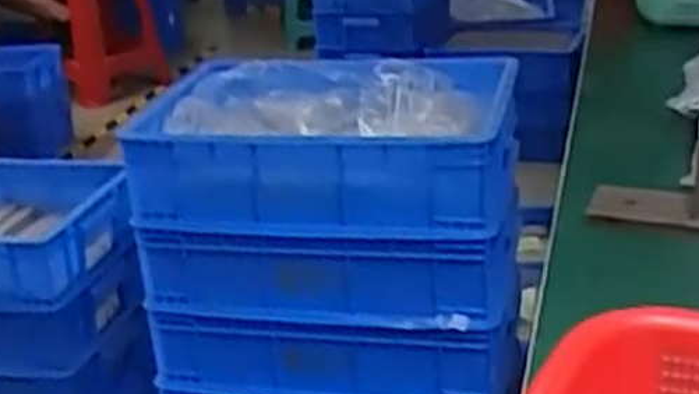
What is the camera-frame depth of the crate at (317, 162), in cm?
127.3
